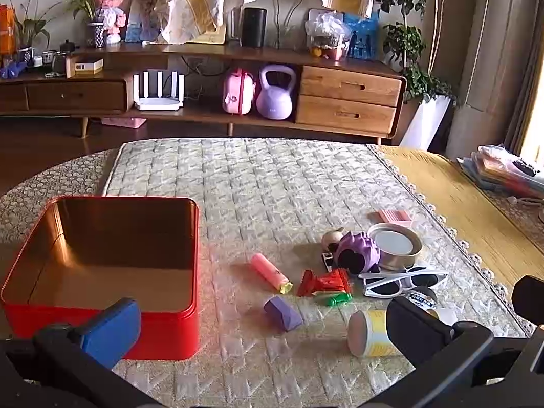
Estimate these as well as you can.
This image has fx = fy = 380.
Is the red box at pixel (90, 253) closest to the right or left edge of the photo?
[1] right [2] left
2
To tow the red box at pixel (90, 253) toward the nearer side edge of the picture, do you pull it right?
[1] no [2] yes
1
If I push the purple toy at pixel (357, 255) from its right side, will it move away from the centre or toward the centre of the photo?
[1] toward the centre [2] away from the centre
1
